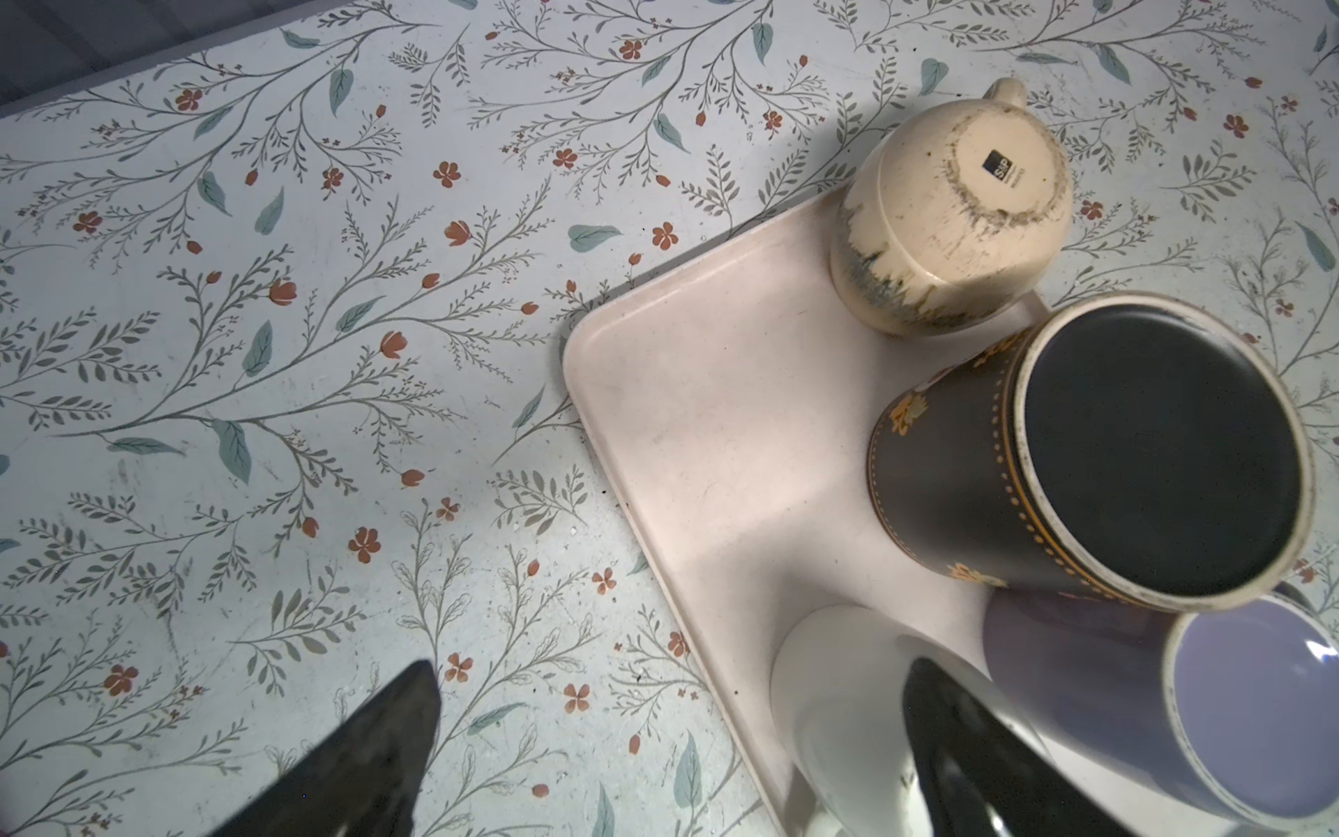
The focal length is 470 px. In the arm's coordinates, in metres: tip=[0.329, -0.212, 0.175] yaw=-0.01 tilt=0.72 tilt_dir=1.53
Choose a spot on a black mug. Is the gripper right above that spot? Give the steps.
Black mug: pixel (1153, 450)
Going straight down, the gripper lands at: (662, 598)
Gap right in the picture ≈ 0.163 m
Gap up in the picture ≈ 0.053 m
Picture right, in the arm's axes = (cos(yaw), sin(yaw)) = (cos(-0.01), sin(-0.01)) = (1.000, -0.010)
Picture up, in the arm's axes = (-sin(yaw), cos(yaw)) = (0.010, 1.000)
Move = gap right × picture right + gap up × picture up = 0.163 × (1.000, -0.010) + 0.053 × (0.010, 1.000) = (0.164, 0.051) m
Goal = tip + move = (0.329, -0.212) + (0.164, 0.051) = (0.493, -0.161) m
Length of the move = √(0.164² + 0.051²) = 0.172 m
Lined up (within 0.02 m)? 0.172 ≥ 0.02, so no
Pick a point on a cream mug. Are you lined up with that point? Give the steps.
Cream mug: pixel (949, 211)
Going straight down, the gripper lands at: (662, 598)
Gap right in the picture ≈ 0.122 m
Gap up in the picture ≈ 0.154 m
Picture right, in the arm's axes = (cos(yaw), sin(yaw)) = (cos(-0.01), sin(-0.01)) = (1.000, -0.010)
Picture up, in the arm's axes = (-sin(yaw), cos(yaw)) = (0.010, 1.000)
Move = gap right × picture right + gap up × picture up = 0.122 × (1.000, -0.010) + 0.154 × (0.010, 1.000) = (0.124, 0.153) m
Goal = tip + move = (0.329, -0.212) + (0.124, 0.153) = (0.453, -0.059) m
Length of the move = √(0.124² + 0.153²) = 0.197 m
Lined up (within 0.02 m)? 0.197 ≥ 0.02, so no
